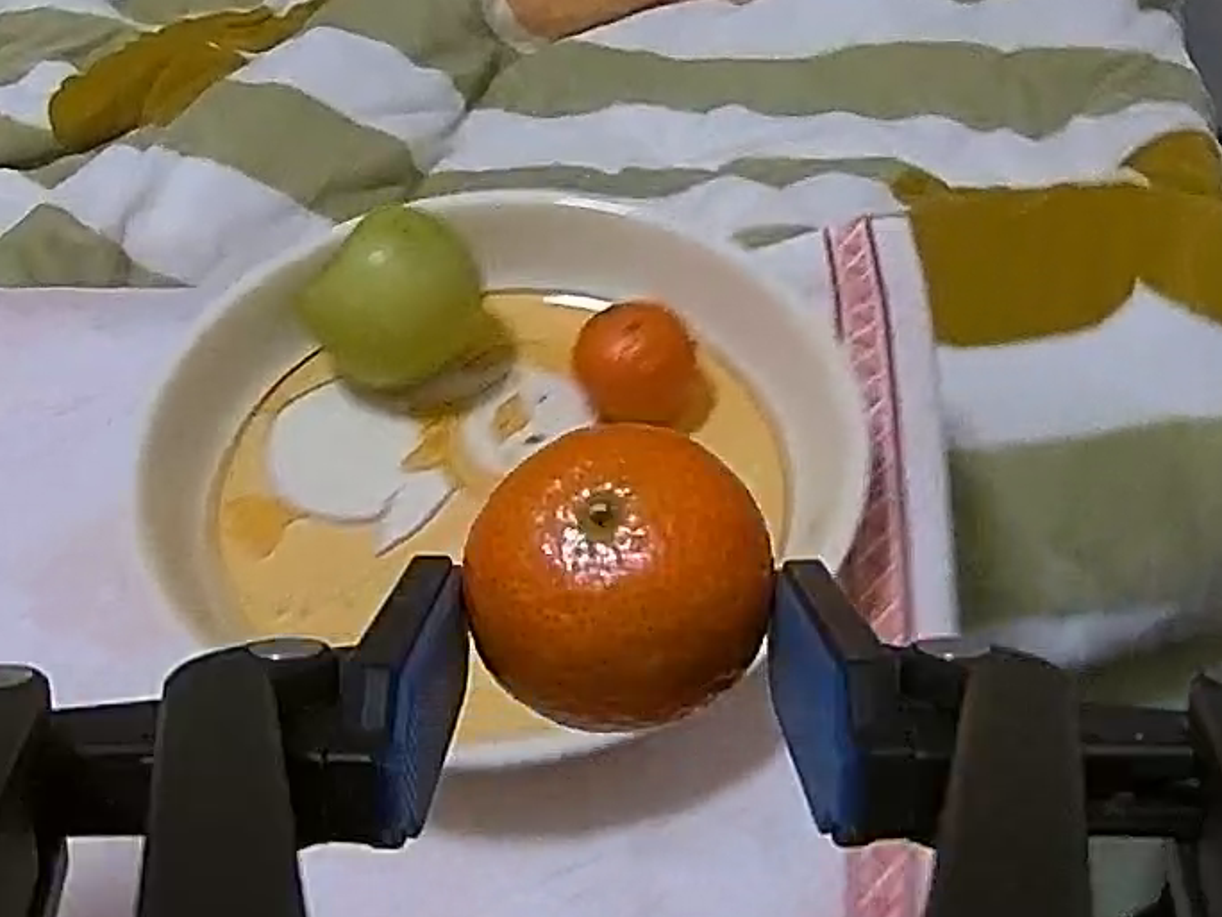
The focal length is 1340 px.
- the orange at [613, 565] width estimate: 3.2cm
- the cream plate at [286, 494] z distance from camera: 37.3cm
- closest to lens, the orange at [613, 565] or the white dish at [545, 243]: The orange
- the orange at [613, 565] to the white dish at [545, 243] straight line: 29.6cm
